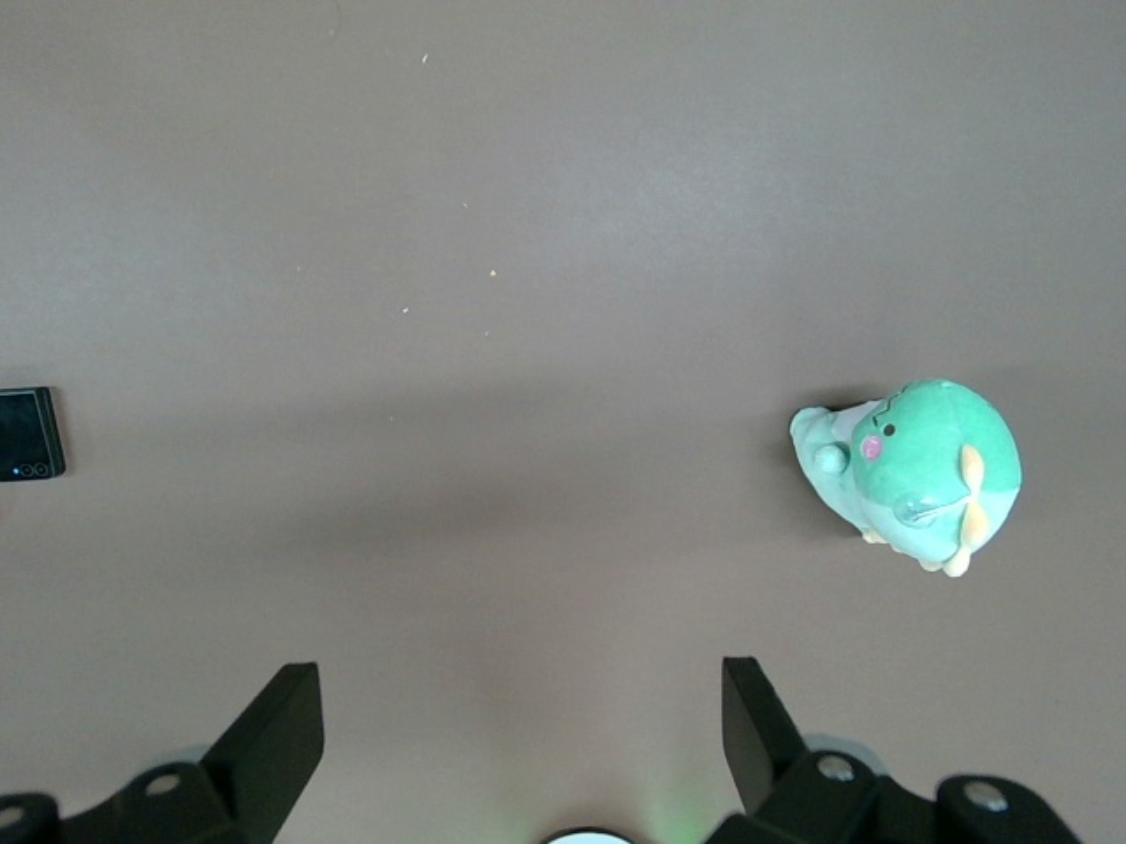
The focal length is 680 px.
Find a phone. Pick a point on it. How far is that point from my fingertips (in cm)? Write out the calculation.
Where the fingertips would meet: at (522, 672), depth: about 16.4 cm
Phone: at (29, 435), depth: about 60.7 cm
Forward = object depth - fingertip depth = 60.7 - 16.4 = 44.3 cm
Right of the fingertips: about -47.4 cm
Down from the fingertips: about -5.0 cm
Total distance = sqrt(forward^2 + right^2 + down^2) = sqrt(44.3^2 + (-47.4)^2 + (-5.0)^2) = 65.1 cm
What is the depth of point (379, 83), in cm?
55.3
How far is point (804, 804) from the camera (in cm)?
9.6
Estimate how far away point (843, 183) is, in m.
0.560
